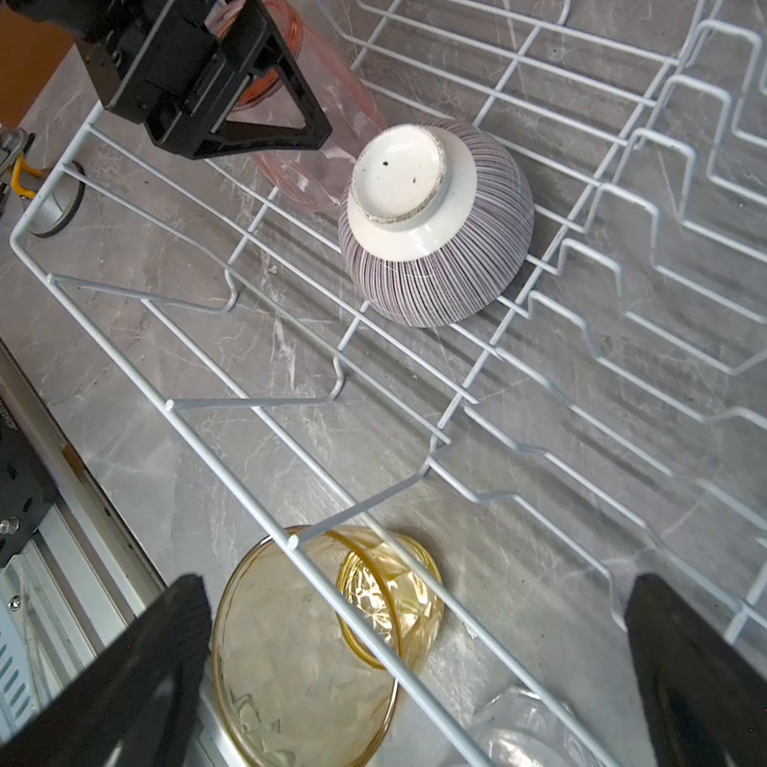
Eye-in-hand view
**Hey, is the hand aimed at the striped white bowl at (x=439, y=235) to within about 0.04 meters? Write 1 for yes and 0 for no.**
1

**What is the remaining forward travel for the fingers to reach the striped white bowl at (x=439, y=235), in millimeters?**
164

